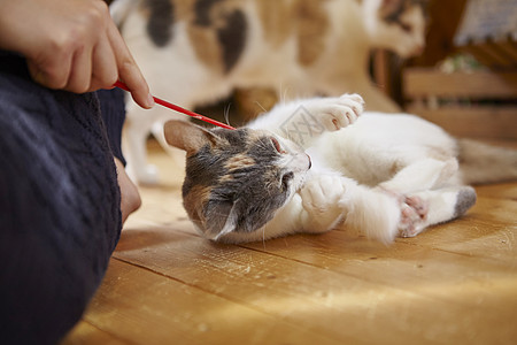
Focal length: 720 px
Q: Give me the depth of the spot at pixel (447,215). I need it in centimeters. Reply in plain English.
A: Approximately 73.9 centimeters.
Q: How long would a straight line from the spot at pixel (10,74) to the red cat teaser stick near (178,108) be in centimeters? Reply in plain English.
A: Approximately 17.0 centimeters.
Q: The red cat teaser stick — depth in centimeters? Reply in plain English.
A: About 68.9 centimeters.
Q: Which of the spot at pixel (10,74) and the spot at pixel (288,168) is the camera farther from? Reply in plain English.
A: The spot at pixel (288,168).
